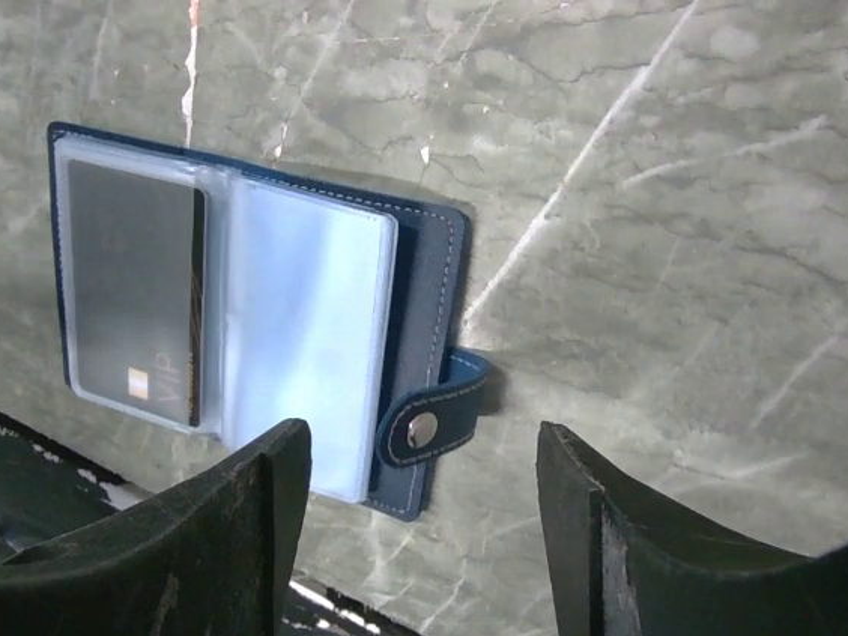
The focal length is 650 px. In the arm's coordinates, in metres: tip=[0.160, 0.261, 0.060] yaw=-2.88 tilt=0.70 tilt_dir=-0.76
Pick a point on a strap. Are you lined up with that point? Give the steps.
Strap: pixel (429, 420)
Spot straight below the gripper: (491, 381)
Error right in the picture ~ -0.010 m
Error up in the picture ~ -0.005 m
Picture right, in the arm's axes = (cos(yaw), sin(yaw)) = (cos(-2.88), sin(-2.88)) = (-0.966, -0.259)
Picture up, in the arm's axes = (-sin(yaw), cos(yaw)) = (0.259, -0.966)
Move = error right * picture right + error up * picture up = -0.010 * (-0.966, -0.259) + (-0.005) * (0.259, -0.966) = (0.008, 0.007) m
Goal = tip + move = (0.160, 0.261) + (0.008, 0.007) = (0.168, 0.268) m
Distance to move = sqrt(0.008**2 + 0.007**2) = 0.011 m
Lined up (within 0.02 m)? 0.011 < 0.02, so yes
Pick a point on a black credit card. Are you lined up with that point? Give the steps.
Black credit card: pixel (137, 214)
Spot straight below the gripper: (491, 381)
Error right in the picture ~ -0.118 m
Error up in the picture ~ 0.045 m
Picture right, in the arm's axes = (cos(yaw), sin(yaw)) = (cos(-2.88), sin(-2.88)) = (-0.966, -0.259)
Picture up, in the arm's axes = (-sin(yaw), cos(yaw)) = (0.259, -0.966)
Move = error right * picture right + error up * picture up = -0.118 * (-0.966, -0.259) + 0.045 * (0.259, -0.966) = (0.126, -0.013) m
Goal = tip + move = (0.160, 0.261) + (0.126, -0.013) = (0.286, 0.248) m
Distance to move = sqrt(0.126**2 + (-0.013)**2) = 0.127 m
Lined up (within 0.02 m)? 0.127 >= 0.02, so no
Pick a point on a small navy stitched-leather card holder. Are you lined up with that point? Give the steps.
Small navy stitched-leather card holder: pixel (305, 266)
Spot straight below the gripper: (491, 381)
Error right in the picture ~ -0.054 m
Error up in the picture ~ 0.032 m
Picture right, in the arm's axes = (cos(yaw), sin(yaw)) = (cos(-2.88), sin(-2.88)) = (-0.966, -0.259)
Picture up, in the arm's axes = (-sin(yaw), cos(yaw)) = (0.259, -0.966)
Move = error right * picture right + error up * picture up = -0.054 * (-0.966, -0.259) + 0.032 * (0.259, -0.966) = (0.060, -0.017) m
Goal = tip + move = (0.160, 0.261) + (0.060, -0.017) = (0.220, 0.244) m
Distance to move = sqrt(0.060**2 + (-0.017)**2) = 0.062 m
Lined up (within 0.02 m)? 0.062 >= 0.02, so no
